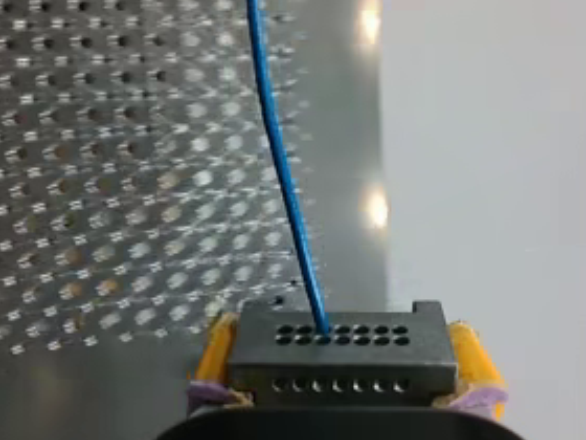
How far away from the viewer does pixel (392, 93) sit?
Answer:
404 mm
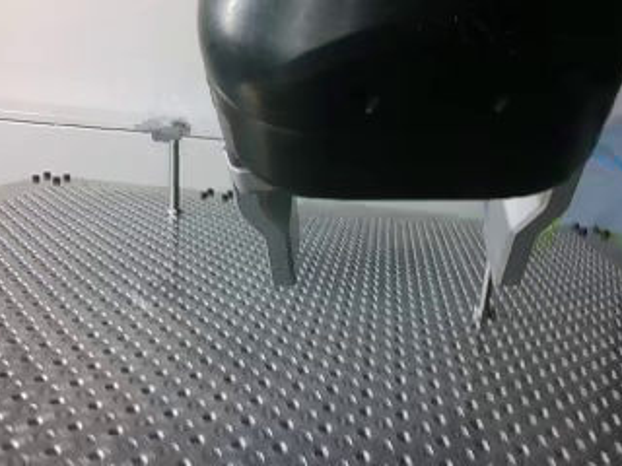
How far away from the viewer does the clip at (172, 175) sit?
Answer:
720 mm
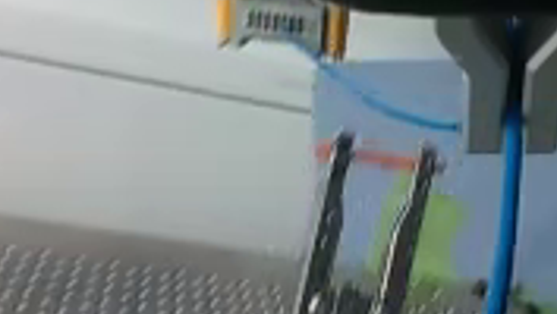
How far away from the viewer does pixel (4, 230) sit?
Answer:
640 mm
